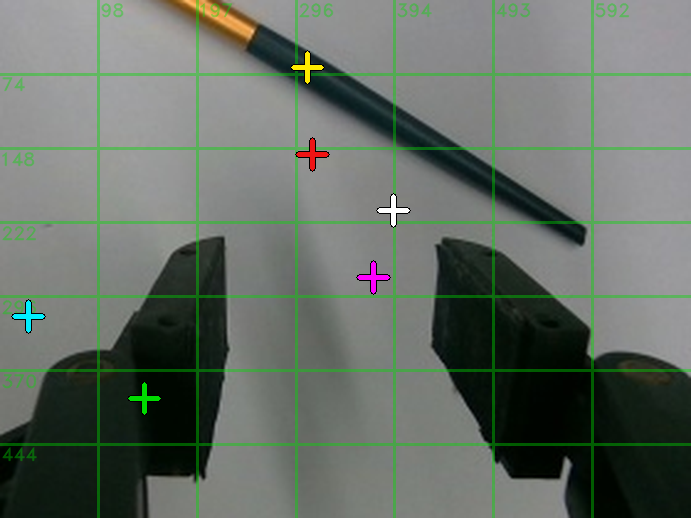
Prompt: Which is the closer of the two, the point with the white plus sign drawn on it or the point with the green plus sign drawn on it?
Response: point with the green plus sign drawn on it

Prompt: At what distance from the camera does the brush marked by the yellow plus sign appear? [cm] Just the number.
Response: 12.7

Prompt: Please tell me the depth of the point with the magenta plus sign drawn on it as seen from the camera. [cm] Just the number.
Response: 14.7

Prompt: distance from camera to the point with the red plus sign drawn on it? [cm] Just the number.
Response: 13.6

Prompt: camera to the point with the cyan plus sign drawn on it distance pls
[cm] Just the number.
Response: 12.8

